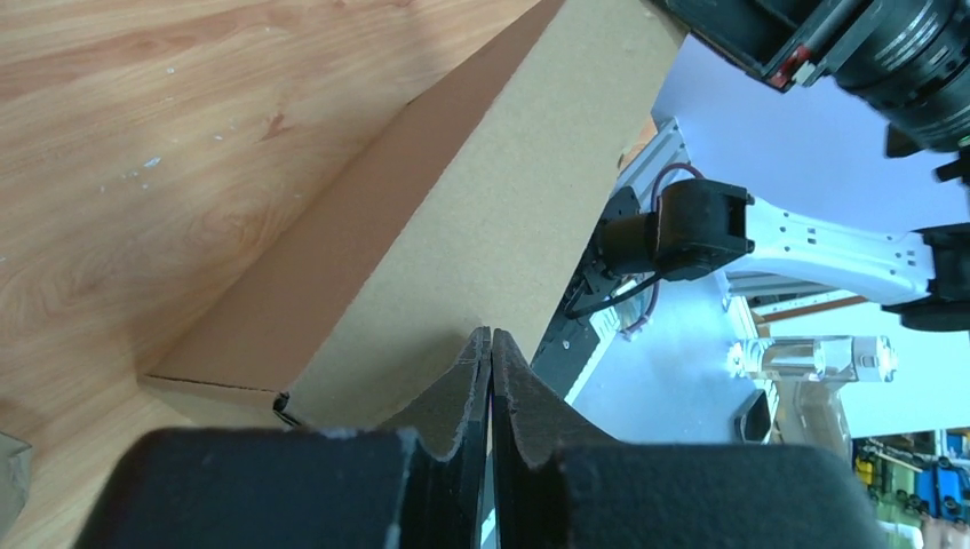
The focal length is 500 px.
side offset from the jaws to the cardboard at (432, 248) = left by 18 mm
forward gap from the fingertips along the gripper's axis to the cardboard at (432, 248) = 24 mm
